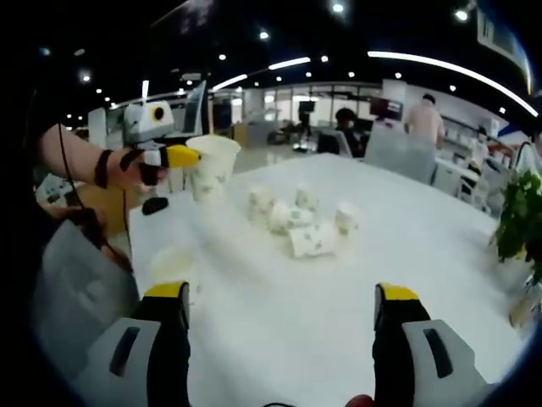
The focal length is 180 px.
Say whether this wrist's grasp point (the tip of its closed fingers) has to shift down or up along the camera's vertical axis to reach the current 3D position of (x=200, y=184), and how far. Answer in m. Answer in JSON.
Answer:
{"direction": "up", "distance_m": 0.084}

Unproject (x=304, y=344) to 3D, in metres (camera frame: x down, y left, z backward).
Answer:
(0.180, -0.032, -0.181)

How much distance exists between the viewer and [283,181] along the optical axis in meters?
0.68

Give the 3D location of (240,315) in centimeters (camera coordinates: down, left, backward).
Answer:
(15.7, 5.7, -21.9)

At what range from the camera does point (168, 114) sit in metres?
0.23

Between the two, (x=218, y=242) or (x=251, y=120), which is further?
(x=251, y=120)

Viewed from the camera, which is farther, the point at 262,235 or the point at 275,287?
the point at 262,235

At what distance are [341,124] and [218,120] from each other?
4.74 metres

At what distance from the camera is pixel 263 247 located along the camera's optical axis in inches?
14.05

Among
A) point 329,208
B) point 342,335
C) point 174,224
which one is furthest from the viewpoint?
point 329,208

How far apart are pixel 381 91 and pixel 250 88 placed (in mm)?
4186

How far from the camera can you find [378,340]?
0.06 m

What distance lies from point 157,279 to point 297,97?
6.33 meters

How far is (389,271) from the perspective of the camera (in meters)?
0.29

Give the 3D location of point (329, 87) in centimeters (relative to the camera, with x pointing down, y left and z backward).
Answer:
(-391.8, -164.7, -485.6)

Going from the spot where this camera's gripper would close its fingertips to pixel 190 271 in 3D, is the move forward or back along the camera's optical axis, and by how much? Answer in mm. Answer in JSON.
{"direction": "forward", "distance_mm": 64}

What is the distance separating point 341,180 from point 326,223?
1.503 ft

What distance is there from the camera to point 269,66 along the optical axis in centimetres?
390.9

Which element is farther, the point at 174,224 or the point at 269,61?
the point at 269,61

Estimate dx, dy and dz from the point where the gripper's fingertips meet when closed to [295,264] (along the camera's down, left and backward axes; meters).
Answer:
(0.052, -0.018, -0.188)

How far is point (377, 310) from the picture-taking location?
3.26 inches

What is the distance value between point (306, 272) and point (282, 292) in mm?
62

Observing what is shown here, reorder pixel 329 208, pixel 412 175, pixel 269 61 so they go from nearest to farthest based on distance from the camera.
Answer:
pixel 329 208, pixel 412 175, pixel 269 61

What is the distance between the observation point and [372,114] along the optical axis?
7.771ft

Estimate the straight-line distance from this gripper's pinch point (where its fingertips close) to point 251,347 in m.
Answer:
0.14

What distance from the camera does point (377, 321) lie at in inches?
2.98

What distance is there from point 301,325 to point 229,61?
561.5 cm
